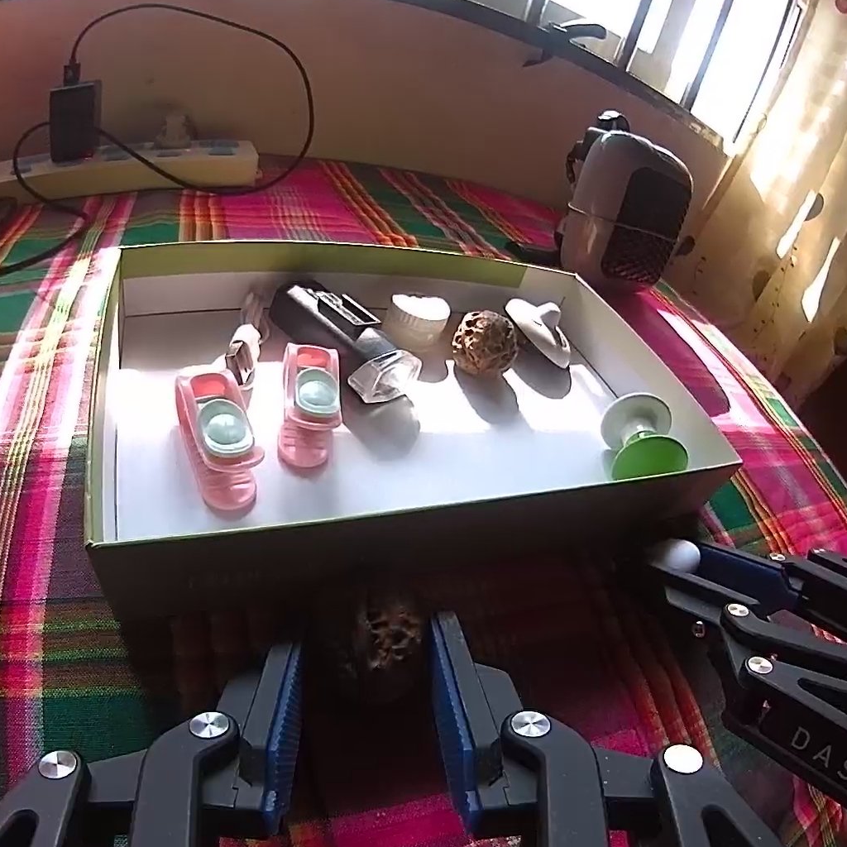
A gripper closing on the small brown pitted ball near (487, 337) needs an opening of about 2.8 centimetres.
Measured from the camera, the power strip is 31.4 centimetres away.
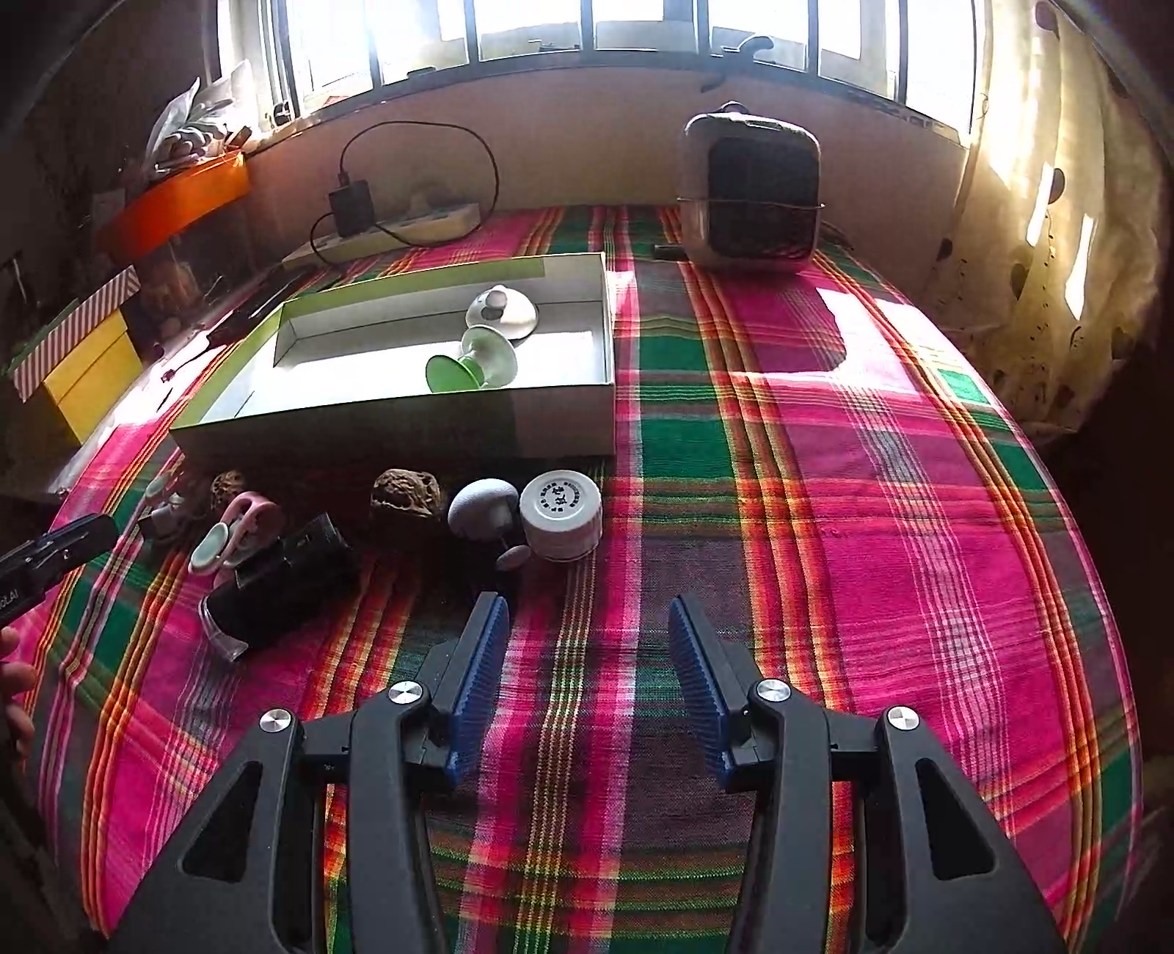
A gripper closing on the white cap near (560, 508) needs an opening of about 2.6 centimetres.
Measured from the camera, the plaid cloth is 17.4 centimetres away.
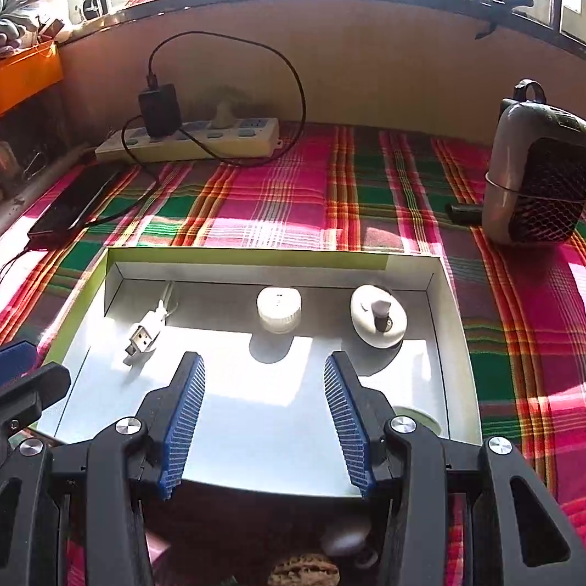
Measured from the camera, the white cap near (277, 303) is 20.7 centimetres away.
